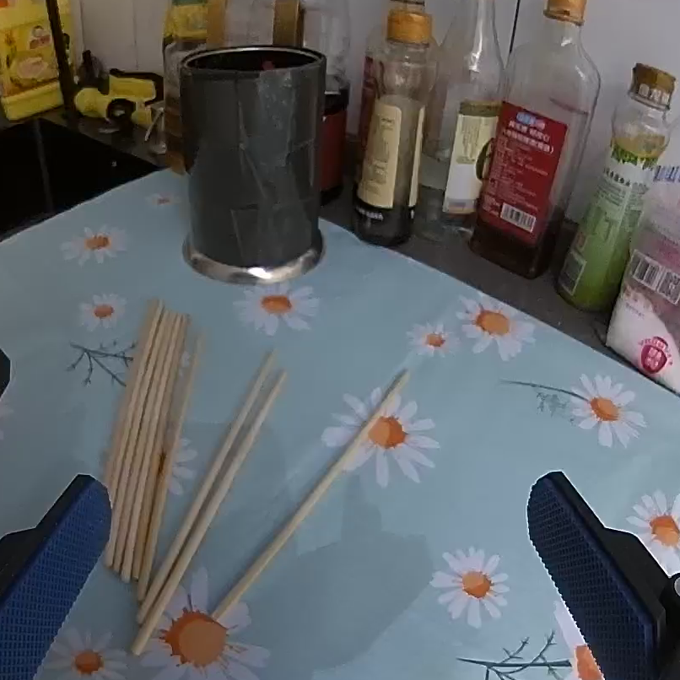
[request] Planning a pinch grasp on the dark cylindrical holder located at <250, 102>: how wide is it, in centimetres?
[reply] 9.6 cm.
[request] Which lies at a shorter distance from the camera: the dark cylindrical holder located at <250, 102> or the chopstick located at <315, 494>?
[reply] The chopstick.
